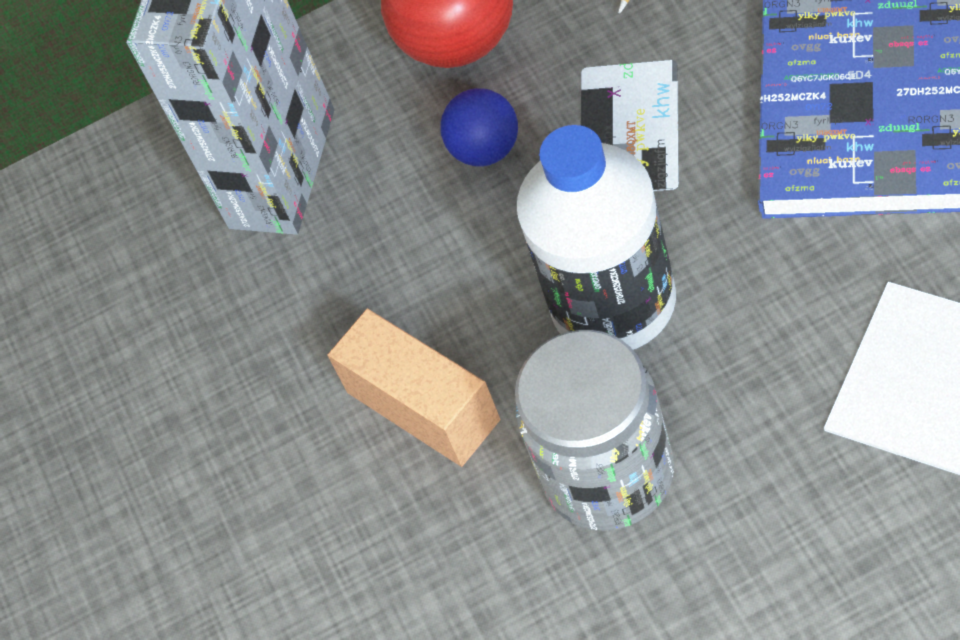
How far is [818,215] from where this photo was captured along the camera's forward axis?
1158mm

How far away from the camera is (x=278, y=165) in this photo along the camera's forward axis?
3.868 feet

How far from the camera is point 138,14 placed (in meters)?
1.087

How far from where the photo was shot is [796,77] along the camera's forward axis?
118.3 centimetres

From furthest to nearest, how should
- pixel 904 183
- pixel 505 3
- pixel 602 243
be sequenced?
pixel 505 3, pixel 904 183, pixel 602 243

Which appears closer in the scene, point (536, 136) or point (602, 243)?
point (602, 243)

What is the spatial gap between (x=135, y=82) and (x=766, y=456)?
2.740 ft

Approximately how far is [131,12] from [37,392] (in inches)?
22.80

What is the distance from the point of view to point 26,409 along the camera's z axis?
119.5 centimetres

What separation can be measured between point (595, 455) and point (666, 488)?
0.078 m

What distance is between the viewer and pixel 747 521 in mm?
1080

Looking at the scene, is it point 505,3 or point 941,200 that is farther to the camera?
point 505,3

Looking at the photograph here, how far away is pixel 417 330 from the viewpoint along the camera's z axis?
3.844 feet

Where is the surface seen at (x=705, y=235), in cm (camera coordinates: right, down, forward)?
(12.0, -4.5, 116.6)

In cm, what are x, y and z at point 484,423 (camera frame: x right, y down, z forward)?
(0.2, 5.3, 112.1)

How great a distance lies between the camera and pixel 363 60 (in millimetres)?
1270

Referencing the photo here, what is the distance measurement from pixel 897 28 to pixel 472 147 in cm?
23.9

